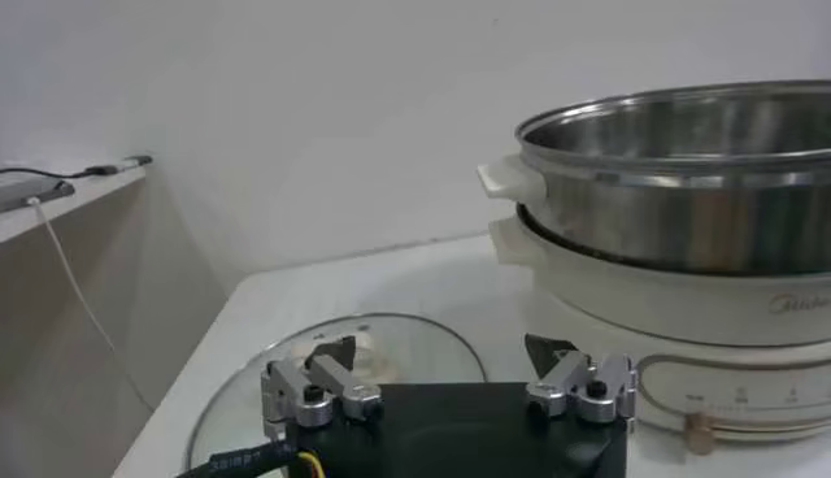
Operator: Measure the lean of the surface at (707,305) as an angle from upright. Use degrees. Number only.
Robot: 7
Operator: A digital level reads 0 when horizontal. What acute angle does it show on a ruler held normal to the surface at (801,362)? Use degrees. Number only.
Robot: 7
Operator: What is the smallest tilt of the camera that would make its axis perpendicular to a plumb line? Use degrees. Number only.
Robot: 23
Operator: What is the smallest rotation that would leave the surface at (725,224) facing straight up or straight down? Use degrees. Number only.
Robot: 89
